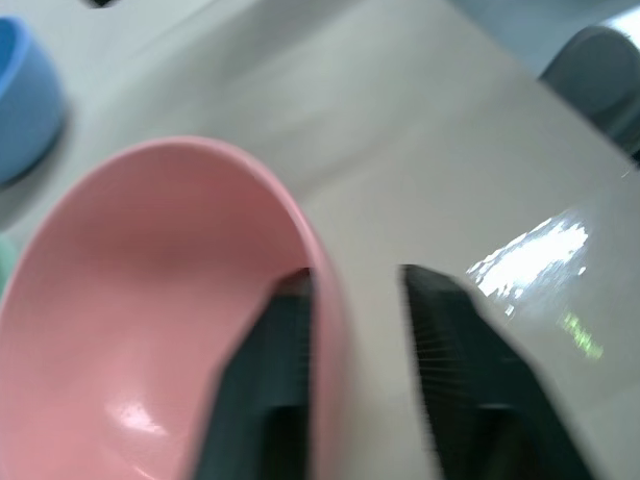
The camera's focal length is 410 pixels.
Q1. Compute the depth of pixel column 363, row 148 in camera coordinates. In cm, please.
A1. 20.3

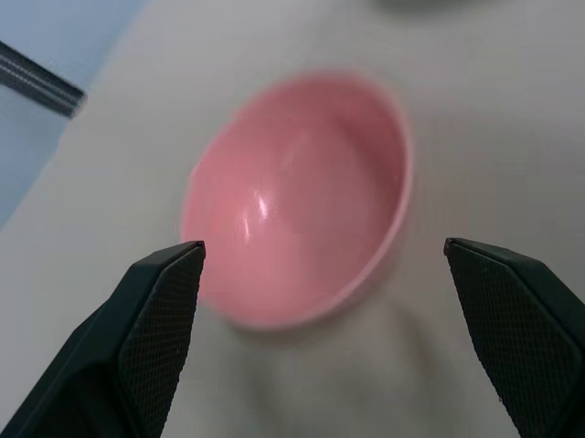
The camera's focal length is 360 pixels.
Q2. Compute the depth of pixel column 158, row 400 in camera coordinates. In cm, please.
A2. 6.7

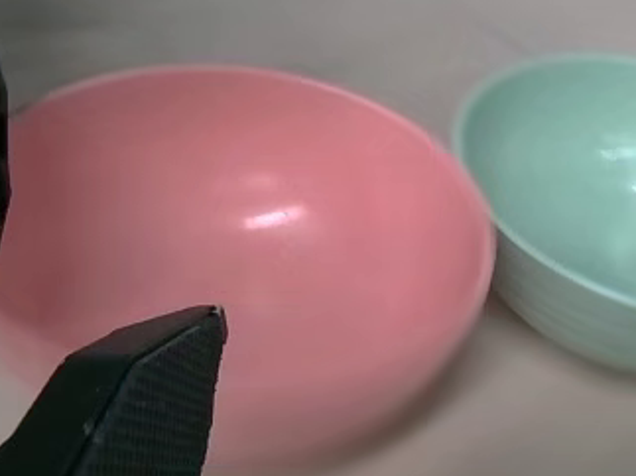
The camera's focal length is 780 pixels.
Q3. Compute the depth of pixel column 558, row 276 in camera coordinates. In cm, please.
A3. 19.5

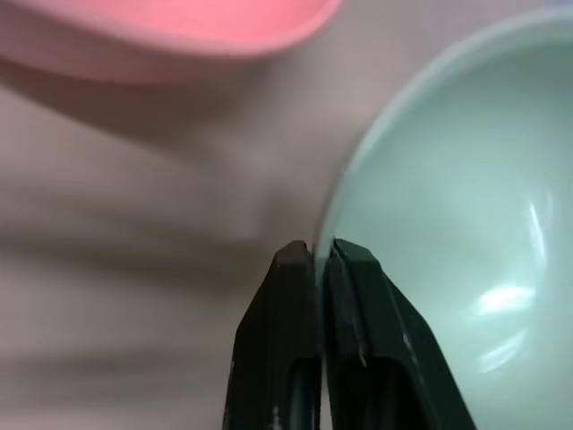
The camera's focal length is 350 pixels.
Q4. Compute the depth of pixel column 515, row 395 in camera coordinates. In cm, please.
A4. 12.7

